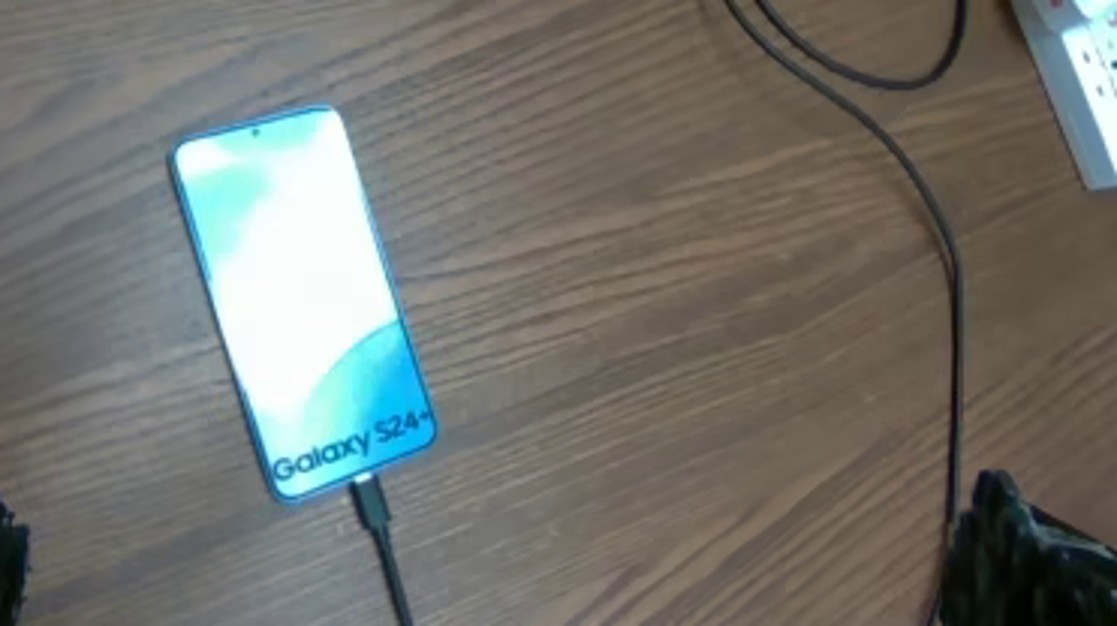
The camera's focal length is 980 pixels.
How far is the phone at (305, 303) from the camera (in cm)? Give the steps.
Actual size ≈ 15.6 cm
Endpoints: (250, 123), (358, 474)
Apparent size = sqrt((358 - 250)^2 + (474 - 123)^2) = 367 px
Depth = focal length * actual size / apparent size = 980 * 15.6 / 367 = 41.7 cm
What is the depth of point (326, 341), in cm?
41.8
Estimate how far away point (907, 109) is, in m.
0.572
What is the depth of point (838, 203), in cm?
54.1
